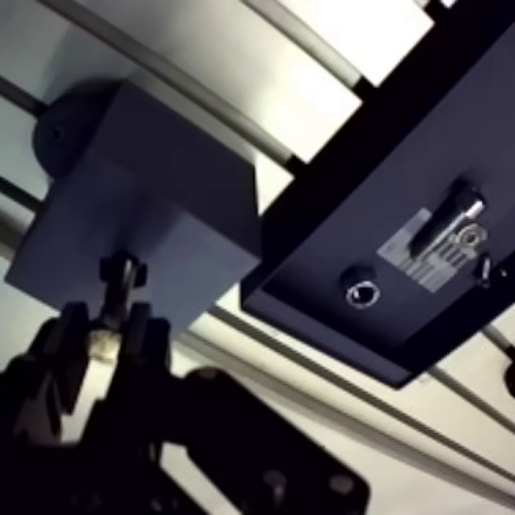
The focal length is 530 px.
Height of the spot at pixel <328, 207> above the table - 2.8 cm
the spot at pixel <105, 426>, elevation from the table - 16.2 cm
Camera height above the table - 21.8 cm
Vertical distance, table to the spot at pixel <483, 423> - 0.0 cm
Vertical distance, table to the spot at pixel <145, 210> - 6.9 cm
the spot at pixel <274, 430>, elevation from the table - 15.7 cm
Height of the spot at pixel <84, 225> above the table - 7.0 cm
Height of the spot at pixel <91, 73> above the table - 0.0 cm
